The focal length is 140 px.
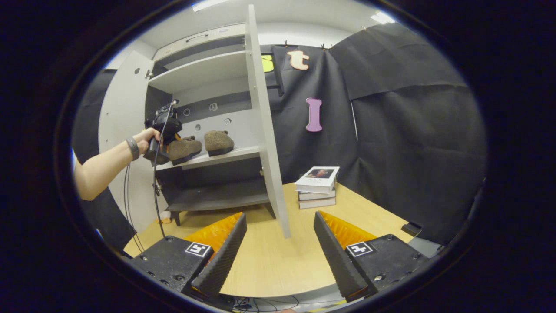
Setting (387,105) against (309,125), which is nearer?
(387,105)

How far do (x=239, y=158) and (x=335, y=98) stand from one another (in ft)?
2.85

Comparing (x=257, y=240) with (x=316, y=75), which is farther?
(x=316, y=75)

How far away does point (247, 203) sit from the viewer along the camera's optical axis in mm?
471

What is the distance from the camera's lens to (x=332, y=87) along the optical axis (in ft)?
2.97

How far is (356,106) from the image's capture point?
2.886 ft

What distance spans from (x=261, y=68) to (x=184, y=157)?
0.39m

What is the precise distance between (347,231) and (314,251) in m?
0.35

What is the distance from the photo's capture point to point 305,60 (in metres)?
0.86

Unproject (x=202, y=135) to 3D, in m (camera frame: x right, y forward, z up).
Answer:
(-0.419, 0.664, 0.149)

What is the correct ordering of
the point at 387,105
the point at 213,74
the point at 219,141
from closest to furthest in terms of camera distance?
the point at 219,141
the point at 213,74
the point at 387,105

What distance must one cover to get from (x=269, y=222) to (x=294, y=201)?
221mm

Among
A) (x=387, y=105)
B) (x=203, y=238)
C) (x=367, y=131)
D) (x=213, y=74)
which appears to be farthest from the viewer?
(x=367, y=131)

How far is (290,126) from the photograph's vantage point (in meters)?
0.95

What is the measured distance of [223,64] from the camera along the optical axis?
0.43 m

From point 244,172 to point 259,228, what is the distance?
1.194 ft

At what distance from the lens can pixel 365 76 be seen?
2.157 feet

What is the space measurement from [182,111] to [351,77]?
47.71 inches

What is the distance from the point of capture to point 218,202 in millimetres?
480

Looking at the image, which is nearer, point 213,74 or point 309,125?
point 213,74

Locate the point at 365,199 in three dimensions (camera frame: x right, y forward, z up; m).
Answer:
(0.442, 0.591, -0.233)

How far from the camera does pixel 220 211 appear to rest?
0.62 meters

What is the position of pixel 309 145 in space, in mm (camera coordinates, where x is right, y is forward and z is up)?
(223, 995, 120)
